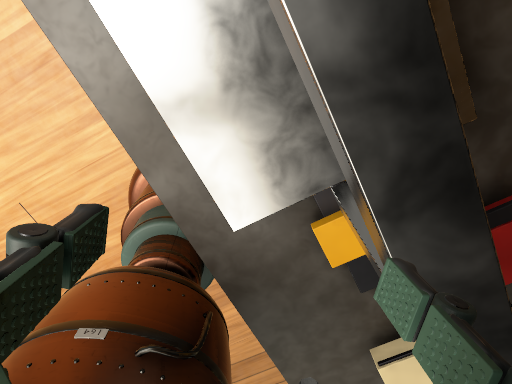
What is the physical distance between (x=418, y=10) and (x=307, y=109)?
325 millimetres

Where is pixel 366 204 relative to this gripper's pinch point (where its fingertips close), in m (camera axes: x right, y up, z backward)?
(0.066, 0.024, -0.021)

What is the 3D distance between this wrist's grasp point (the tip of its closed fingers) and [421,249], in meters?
0.107

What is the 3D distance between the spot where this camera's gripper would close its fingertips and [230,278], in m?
0.509

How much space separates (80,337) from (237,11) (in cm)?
50.3

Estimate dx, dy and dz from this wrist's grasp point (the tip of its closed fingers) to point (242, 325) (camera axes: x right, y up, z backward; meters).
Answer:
(-0.073, -0.722, -1.740)

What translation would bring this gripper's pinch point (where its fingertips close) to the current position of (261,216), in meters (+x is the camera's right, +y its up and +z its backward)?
(0.012, -0.008, -0.369)

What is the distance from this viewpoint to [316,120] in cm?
48.1

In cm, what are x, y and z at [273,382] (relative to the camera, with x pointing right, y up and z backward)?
(10.8, -118.1, -209.8)

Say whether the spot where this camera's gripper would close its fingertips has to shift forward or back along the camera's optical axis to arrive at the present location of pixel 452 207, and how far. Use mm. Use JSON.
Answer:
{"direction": "forward", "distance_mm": 22}

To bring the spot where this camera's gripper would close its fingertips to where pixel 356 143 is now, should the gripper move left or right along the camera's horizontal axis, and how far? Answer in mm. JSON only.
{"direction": "right", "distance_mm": 55}

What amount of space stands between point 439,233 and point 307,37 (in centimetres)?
13.4

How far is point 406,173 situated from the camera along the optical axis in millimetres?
183

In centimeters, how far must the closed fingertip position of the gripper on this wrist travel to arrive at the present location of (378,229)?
8.0

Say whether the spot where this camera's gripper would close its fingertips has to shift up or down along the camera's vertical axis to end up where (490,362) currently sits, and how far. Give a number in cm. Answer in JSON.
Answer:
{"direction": "down", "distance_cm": 2.2}

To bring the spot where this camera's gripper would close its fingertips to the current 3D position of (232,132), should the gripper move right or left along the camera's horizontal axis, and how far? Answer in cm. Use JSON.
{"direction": "left", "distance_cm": 3.0}

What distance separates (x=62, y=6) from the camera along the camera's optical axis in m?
0.469

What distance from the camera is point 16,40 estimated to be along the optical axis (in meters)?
1.310

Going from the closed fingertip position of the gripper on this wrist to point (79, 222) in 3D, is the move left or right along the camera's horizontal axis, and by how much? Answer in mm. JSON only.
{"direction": "left", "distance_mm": 68}

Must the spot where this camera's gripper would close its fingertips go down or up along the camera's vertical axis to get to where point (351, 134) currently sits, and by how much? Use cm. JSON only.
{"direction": "up", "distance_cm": 6.1}
